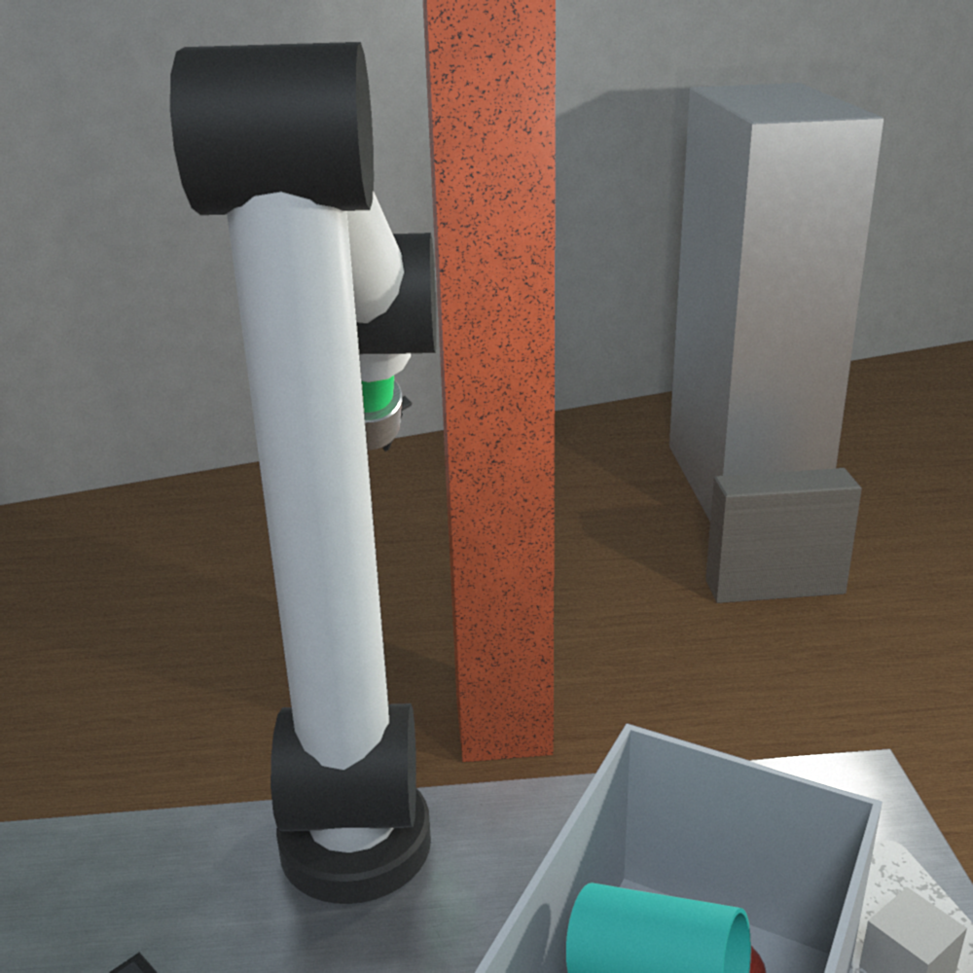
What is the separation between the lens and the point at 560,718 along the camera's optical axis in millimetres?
2330

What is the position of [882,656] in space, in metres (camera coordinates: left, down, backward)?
(-0.898, 0.385, -2.491)

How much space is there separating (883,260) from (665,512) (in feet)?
4.971

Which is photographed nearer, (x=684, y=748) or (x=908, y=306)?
(x=684, y=748)

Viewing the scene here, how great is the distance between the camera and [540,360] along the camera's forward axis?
1.826 m

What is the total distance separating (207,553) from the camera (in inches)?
116.95

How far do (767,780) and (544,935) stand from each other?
0.206 meters

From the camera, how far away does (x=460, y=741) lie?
2.273m

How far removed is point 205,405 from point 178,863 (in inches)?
97.10

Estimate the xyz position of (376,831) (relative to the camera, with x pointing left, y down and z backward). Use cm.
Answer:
(9.6, 30.1, -95.8)

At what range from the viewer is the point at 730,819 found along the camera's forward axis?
0.876m

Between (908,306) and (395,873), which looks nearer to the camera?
(395,873)

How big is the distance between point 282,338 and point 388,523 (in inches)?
92.62

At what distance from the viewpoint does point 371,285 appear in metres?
0.876

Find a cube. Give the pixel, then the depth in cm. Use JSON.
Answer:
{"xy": [912, 938], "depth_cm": 84.1}

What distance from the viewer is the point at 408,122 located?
315.5 centimetres

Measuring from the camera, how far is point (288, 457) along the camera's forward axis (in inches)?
30.98
